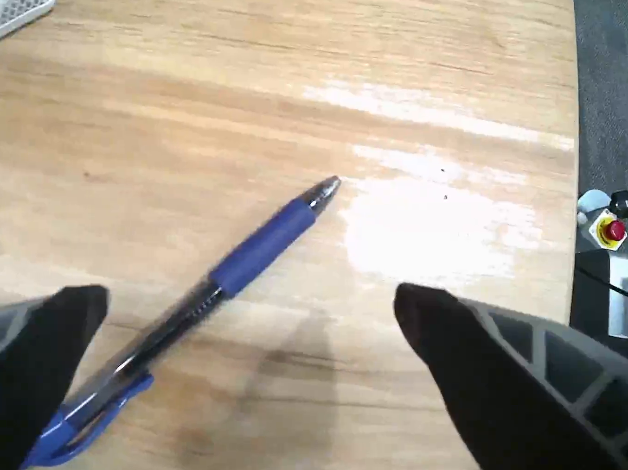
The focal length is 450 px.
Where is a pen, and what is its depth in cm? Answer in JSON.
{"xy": [210, 294], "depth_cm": 13.9}
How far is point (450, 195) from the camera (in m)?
0.16
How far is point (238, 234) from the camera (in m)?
0.15
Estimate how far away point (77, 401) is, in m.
0.13
